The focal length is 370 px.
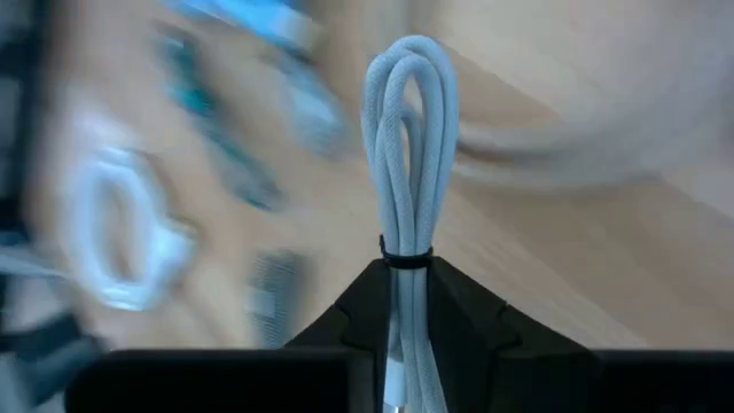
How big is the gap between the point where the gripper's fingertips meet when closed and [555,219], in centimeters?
8.0

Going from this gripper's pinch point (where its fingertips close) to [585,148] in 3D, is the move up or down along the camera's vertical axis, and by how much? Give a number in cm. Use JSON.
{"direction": "up", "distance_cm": 4.2}

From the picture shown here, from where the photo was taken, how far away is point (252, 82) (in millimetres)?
254

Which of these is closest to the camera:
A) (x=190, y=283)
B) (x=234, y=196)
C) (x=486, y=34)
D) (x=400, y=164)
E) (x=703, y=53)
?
(x=400, y=164)

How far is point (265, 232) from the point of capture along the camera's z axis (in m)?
0.26

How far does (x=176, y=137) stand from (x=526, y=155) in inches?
11.14

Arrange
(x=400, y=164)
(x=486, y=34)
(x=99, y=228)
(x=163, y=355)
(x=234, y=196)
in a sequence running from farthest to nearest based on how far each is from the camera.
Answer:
(x=99, y=228) → (x=234, y=196) → (x=486, y=34) → (x=400, y=164) → (x=163, y=355)

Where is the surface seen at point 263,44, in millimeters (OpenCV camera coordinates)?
(-70, -109, 245)

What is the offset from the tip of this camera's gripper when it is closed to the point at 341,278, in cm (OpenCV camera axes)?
(-2.7, 2.2, 11.0)

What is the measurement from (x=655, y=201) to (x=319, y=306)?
17.7 cm

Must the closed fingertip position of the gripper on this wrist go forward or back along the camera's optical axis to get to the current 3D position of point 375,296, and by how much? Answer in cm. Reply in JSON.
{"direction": "back", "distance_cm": 3.2}

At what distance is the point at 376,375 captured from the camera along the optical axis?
0.198ft

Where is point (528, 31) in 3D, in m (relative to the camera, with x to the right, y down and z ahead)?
(0.066, -0.073, 0.152)

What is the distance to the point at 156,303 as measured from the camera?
34.5cm

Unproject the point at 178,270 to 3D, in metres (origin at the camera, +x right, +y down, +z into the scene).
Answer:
(-0.167, 0.053, 0.323)

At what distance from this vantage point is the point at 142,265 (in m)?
0.34

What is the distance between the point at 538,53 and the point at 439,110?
0.09m

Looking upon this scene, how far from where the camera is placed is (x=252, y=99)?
0.26m

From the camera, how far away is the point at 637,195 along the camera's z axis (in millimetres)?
135

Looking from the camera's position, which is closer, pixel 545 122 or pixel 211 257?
pixel 545 122

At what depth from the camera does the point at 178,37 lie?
11.94 inches

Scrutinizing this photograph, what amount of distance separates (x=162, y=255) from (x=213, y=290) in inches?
2.26

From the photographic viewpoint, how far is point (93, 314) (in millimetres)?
450

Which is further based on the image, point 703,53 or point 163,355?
point 703,53

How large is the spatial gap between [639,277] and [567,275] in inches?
0.95

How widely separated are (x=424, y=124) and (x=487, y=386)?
0.06 m
